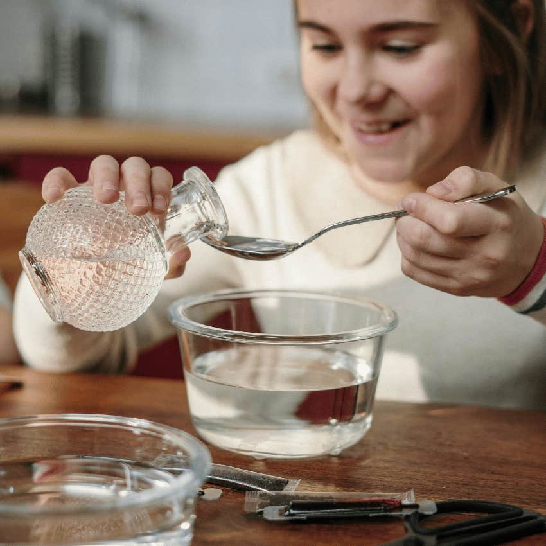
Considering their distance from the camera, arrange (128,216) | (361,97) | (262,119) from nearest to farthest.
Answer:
(128,216)
(361,97)
(262,119)

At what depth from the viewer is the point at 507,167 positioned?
3.53 feet

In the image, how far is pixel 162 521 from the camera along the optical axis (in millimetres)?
435

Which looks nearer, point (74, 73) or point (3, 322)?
point (3, 322)

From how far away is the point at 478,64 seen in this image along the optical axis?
1011mm

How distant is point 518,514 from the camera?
535mm

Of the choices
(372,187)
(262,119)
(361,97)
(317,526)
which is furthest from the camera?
(262,119)

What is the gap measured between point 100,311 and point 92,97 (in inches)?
93.3

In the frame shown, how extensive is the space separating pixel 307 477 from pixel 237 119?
2143mm

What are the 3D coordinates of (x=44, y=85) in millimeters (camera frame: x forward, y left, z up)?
(2811, 827, 677)

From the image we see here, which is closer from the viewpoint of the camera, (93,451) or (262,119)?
(93,451)

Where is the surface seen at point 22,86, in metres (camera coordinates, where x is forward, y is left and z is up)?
(2.77, 0.89, 0.66)

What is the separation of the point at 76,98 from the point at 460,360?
82.5 inches

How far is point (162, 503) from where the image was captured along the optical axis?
0.42m

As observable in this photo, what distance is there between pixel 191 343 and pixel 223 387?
59 millimetres

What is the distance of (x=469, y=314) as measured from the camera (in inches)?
43.1

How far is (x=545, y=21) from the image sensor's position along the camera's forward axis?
3.40 feet

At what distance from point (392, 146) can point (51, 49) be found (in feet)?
6.89

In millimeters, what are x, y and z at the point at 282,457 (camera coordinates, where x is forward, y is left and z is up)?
(641, -8, -152)

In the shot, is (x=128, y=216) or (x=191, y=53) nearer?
(x=128, y=216)

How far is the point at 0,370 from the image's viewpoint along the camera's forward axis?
0.89 meters

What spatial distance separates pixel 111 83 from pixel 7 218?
1.29 m

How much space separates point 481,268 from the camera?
27.3 inches
